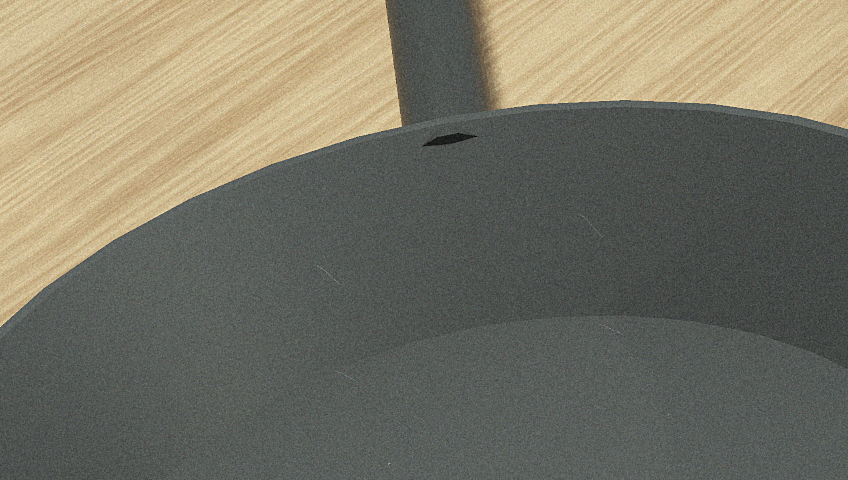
[request] Please tell me whether the spot at (251, 162) or the spot at (418, 274) is farther from the camera.
[reply] The spot at (251, 162)
[request] In this picture, how far from the camera is the spot at (479, 458)?
[reply] 52.9 centimetres
[request] What distance separates the spot at (829, 99) from the spot at (690, 312)?
[reply] 10.4 centimetres
[request] What is the depth value of the spot at (329, 406)?
[reply] 55.4 centimetres
